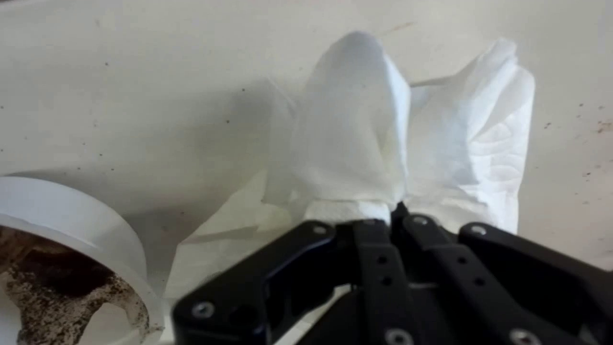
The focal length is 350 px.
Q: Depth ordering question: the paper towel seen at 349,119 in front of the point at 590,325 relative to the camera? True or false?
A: false
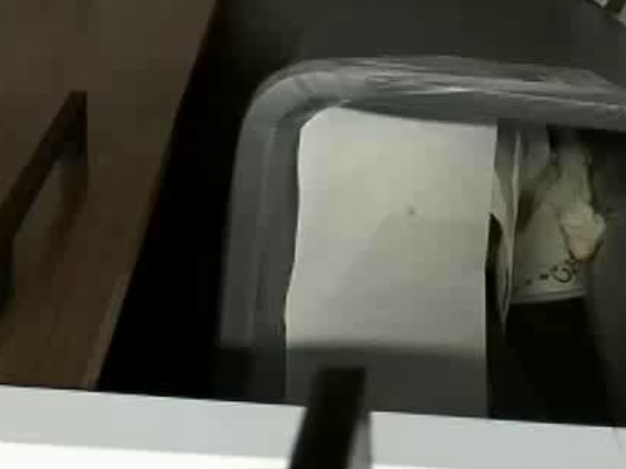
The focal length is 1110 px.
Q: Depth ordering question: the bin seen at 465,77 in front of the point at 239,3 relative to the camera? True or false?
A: true
